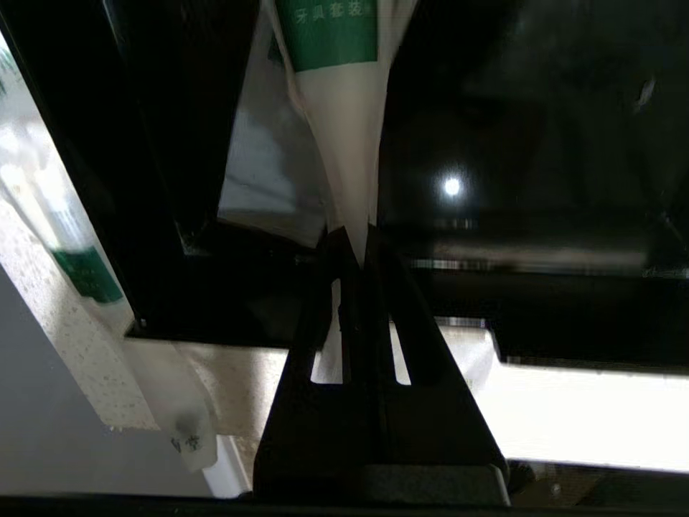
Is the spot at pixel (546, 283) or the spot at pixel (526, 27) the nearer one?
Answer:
The spot at pixel (526, 27)
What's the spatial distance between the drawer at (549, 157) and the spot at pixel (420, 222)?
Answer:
48 millimeters
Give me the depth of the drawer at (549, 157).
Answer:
160 millimeters
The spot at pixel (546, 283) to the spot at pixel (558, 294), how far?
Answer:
6 millimeters
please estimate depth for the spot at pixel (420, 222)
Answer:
179 millimeters
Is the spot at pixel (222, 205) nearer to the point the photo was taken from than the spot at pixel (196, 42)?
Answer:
No
